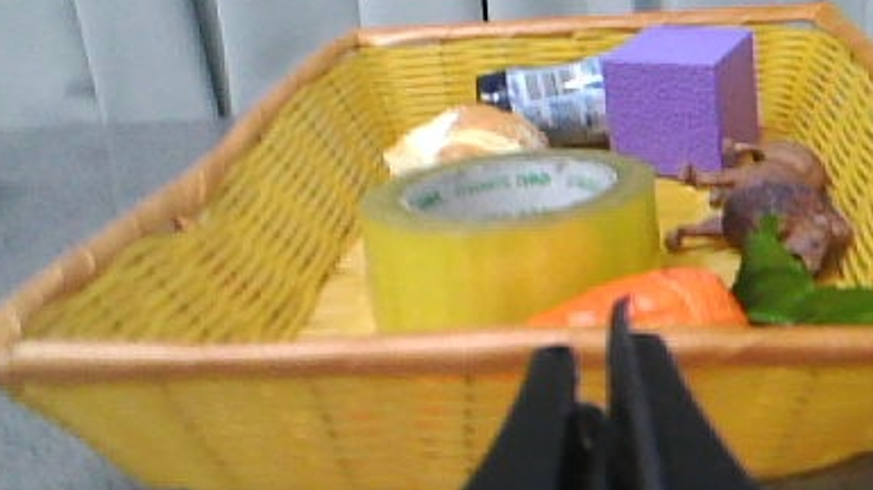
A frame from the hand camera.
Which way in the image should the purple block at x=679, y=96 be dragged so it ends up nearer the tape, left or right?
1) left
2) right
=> 1)
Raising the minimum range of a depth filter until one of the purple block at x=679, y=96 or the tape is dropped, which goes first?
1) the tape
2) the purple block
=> 1)
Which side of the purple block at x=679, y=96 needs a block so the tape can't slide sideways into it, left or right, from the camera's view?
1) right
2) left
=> 2)
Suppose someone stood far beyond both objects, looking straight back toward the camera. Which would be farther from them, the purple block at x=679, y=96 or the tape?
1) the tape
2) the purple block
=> 1)
